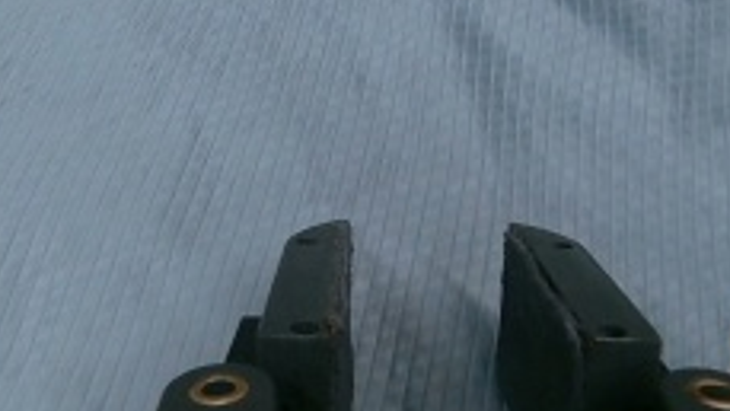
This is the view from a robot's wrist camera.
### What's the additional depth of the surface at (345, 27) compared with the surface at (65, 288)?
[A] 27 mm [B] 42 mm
A

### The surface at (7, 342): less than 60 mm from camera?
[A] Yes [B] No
B

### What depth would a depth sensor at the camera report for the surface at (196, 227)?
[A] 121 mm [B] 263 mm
A

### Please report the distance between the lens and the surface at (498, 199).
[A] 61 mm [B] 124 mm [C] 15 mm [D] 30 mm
B

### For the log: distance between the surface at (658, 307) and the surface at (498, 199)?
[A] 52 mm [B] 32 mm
B

